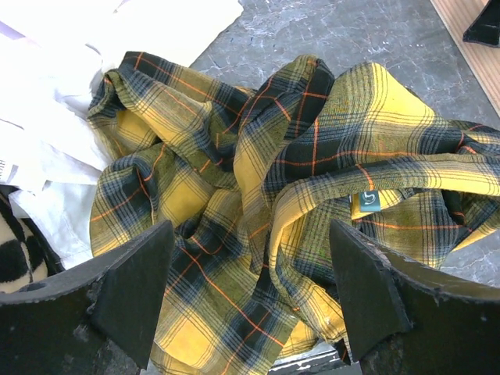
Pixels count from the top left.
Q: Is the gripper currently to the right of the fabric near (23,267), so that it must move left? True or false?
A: True
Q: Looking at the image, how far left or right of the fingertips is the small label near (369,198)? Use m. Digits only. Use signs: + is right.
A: 0.089
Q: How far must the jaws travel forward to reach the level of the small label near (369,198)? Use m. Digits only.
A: 0.058
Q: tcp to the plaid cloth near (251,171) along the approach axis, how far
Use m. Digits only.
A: 0.102
